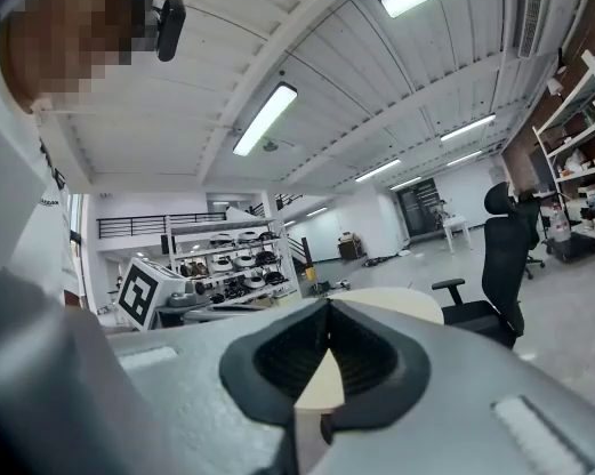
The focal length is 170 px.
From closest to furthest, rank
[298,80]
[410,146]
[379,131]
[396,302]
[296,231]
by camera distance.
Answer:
[396,302] < [298,80] < [379,131] < [410,146] < [296,231]

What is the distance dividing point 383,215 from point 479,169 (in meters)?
3.405

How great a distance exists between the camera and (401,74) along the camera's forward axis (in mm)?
1210

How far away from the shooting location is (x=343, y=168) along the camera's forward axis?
144.67 inches

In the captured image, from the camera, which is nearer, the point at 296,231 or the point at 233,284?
the point at 233,284

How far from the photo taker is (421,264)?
10.636ft

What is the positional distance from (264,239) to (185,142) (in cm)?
183.2

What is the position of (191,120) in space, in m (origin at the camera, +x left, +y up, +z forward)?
(1.243, 1.245, 1.575)

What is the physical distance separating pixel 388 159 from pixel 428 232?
2.696m

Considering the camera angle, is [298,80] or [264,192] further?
[264,192]

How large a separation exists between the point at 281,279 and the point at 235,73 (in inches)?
114.57

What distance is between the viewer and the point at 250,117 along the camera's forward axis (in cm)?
175.0

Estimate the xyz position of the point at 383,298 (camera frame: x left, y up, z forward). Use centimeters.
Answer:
(-47.1, -35.9, 88.1)

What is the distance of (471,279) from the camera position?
170.6 cm

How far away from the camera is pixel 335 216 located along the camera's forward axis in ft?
16.889

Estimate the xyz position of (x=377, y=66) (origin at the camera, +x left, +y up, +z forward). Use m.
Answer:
(-0.747, 1.759, 1.143)

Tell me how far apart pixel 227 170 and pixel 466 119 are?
15.657 feet

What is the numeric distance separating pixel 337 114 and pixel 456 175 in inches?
177.79

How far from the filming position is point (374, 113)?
192.0 centimetres

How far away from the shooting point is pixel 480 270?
1.774 m

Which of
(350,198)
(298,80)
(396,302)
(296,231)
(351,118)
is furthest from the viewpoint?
(296,231)

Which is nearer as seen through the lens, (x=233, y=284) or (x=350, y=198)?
(x=233, y=284)

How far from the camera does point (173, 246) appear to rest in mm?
2478
